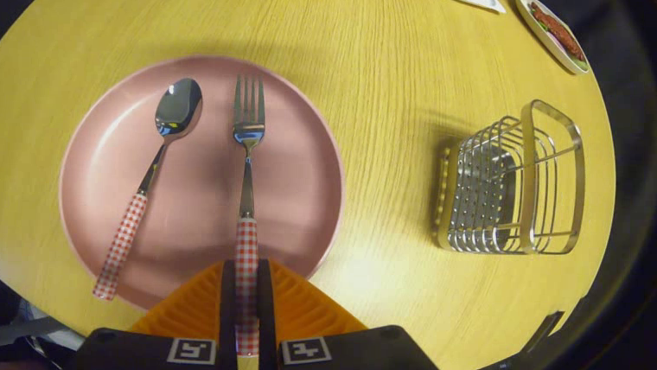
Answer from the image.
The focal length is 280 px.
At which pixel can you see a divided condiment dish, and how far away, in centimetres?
I can't answer that: there isn't a divided condiment dish in the photo.
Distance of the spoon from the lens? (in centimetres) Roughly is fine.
18 cm
